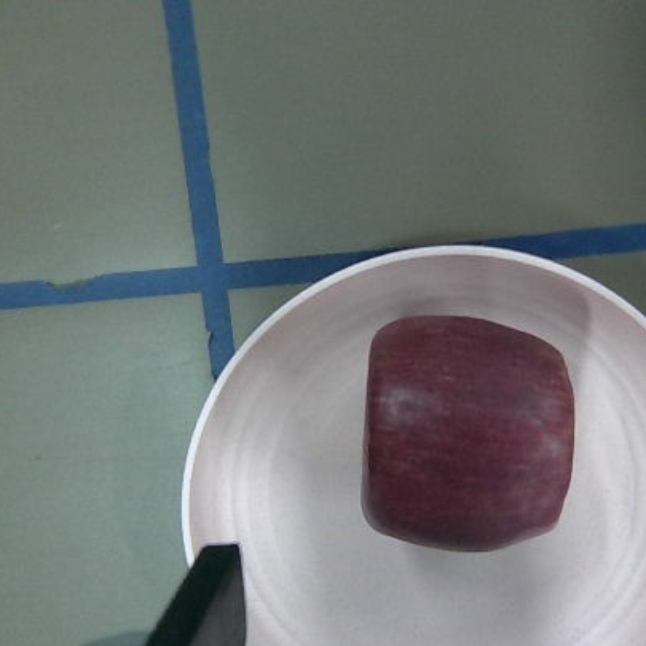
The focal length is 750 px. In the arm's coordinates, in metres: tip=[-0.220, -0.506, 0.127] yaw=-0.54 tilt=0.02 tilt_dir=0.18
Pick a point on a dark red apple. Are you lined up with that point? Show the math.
Dark red apple: pixel (471, 413)
Going straight down, the gripper lands at: (453, 479)
Offset right in the image: about 0.005 m
Offset up in the image: about 0.019 m
Image right, in the arm's axes = (cos(yaw), sin(yaw)) = (cos(-0.54), sin(-0.54)) = (0.858, -0.514)
Image up, in the arm's axes = (-sin(yaw), cos(yaw)) = (0.514, 0.858)
Move = offset right * image right + offset up * image up = 0.005 * (0.858, -0.514) + 0.019 * (0.514, 0.858) = (0.014, 0.014) m
New position = tip + move = (-0.220, -0.506) + (0.014, 0.014) = (-0.206, -0.492) m
Length of the move = sqrt(0.014^2 + 0.014^2) = 0.01980 m
Lined up (within 0.02 m)? 0.01980 < 0.02, so yes
